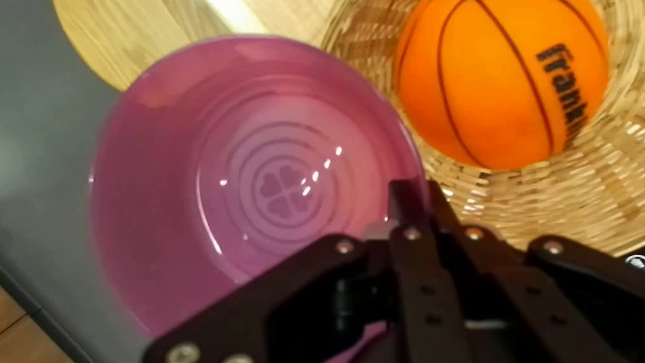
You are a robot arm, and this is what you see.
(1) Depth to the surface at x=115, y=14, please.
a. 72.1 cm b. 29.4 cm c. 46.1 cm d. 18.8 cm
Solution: a. 72.1 cm
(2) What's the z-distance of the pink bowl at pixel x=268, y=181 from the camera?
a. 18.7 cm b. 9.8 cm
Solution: a. 18.7 cm
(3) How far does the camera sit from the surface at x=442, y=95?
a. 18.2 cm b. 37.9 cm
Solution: a. 18.2 cm
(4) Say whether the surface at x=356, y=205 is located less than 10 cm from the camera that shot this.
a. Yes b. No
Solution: b. No
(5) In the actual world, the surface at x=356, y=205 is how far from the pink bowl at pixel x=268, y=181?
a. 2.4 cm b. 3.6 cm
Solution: b. 3.6 cm
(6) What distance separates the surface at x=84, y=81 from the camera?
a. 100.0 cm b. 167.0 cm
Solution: b. 167.0 cm
